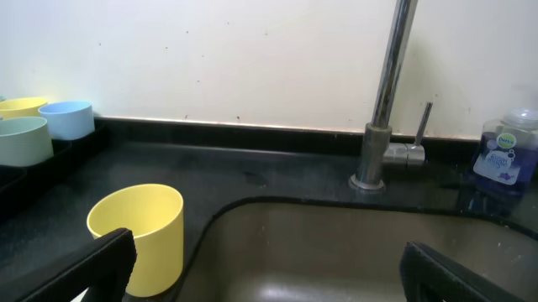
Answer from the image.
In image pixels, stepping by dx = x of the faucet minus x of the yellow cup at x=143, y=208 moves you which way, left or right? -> right
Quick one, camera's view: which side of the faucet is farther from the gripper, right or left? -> right
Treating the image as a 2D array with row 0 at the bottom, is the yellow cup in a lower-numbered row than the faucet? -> yes
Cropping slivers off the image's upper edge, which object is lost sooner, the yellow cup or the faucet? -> the faucet
